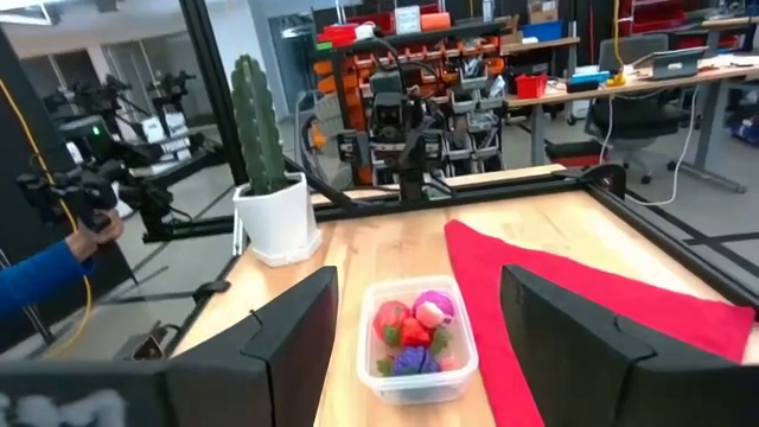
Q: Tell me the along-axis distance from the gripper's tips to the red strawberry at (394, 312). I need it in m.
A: 0.299
